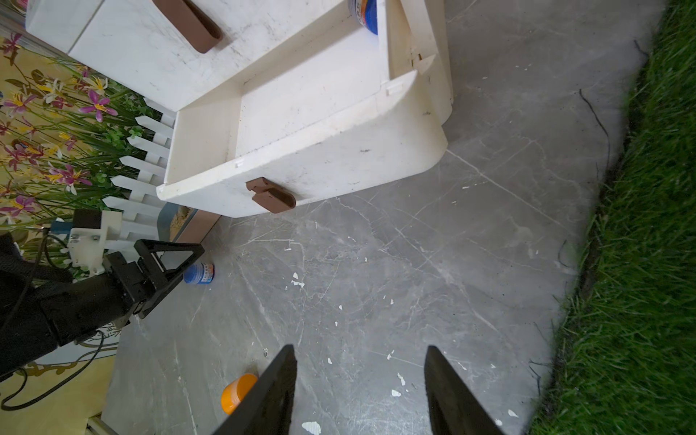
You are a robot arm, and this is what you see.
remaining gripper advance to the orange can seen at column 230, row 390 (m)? 0.11 m
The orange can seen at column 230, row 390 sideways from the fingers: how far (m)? 0.15 m left
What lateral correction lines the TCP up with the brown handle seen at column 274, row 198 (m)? 0.07 m left
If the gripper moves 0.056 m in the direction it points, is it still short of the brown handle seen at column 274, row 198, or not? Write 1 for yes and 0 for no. 1
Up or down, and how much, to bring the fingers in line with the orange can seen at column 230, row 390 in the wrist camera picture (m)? 0.21 m down
